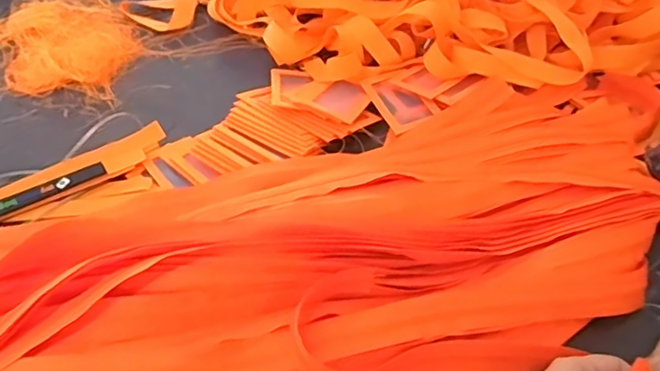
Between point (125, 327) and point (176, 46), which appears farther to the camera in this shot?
point (176, 46)

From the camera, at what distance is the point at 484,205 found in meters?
0.505

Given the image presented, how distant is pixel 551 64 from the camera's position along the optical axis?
25.84 inches

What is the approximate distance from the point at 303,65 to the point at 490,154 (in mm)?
276

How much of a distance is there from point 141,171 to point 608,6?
597 millimetres

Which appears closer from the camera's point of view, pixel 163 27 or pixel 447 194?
pixel 447 194

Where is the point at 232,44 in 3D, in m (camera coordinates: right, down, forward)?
(-0.132, -0.191, 0.757)

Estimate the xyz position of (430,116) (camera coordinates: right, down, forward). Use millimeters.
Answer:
(116, -78, 622)

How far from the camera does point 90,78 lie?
685 mm

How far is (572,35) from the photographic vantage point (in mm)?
640

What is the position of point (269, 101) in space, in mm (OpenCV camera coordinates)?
(-68, -95, 624)

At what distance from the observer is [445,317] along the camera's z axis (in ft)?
1.444

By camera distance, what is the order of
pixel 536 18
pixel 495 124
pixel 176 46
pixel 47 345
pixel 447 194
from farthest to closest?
pixel 176 46 > pixel 536 18 > pixel 495 124 > pixel 447 194 > pixel 47 345

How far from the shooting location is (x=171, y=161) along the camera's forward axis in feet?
1.938

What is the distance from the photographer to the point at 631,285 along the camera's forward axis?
442mm

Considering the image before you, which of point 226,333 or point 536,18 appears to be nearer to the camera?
point 226,333

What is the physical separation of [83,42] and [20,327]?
16.56 inches

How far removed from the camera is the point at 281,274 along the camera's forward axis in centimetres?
43.8

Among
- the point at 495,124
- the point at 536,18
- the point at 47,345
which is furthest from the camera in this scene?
the point at 536,18

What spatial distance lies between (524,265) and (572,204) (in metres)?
0.086

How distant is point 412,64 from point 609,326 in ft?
1.214

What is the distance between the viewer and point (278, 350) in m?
0.412

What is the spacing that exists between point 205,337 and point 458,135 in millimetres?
337
